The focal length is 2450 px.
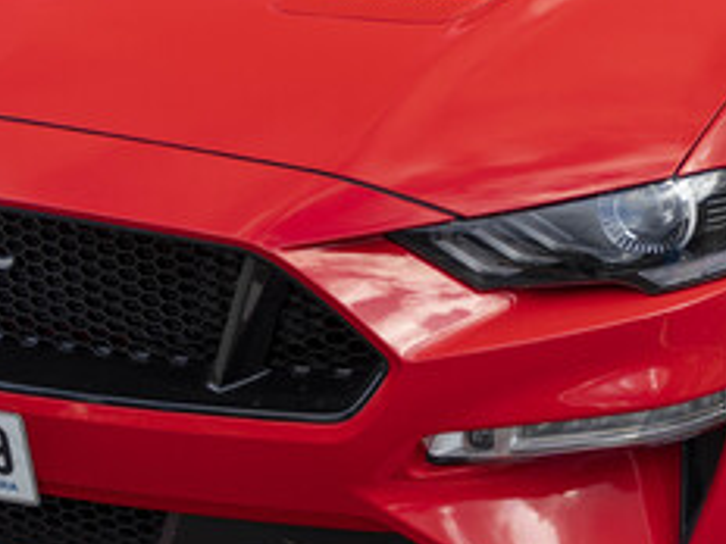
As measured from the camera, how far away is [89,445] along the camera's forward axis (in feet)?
9.68

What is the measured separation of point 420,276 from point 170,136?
0.37m

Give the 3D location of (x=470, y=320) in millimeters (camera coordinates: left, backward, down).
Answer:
(-125, -2837, 56)

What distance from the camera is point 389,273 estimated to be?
2.85 meters

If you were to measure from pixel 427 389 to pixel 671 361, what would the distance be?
30cm

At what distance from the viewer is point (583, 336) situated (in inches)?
112

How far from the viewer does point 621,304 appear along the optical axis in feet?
9.42

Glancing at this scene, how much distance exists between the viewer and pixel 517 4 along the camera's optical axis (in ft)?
10.5

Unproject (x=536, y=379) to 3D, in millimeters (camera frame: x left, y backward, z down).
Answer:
(-202, -2845, 125)

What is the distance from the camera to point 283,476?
2.88 m

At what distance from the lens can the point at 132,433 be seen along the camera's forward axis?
292 cm

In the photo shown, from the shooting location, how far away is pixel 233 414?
289cm

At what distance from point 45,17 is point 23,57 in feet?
0.37

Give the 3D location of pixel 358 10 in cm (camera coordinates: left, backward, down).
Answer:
(1, -322, -34)

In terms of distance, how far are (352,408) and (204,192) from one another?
1.02 ft

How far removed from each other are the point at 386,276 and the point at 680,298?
1.15ft

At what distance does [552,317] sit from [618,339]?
0.08 metres

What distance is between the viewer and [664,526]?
298cm
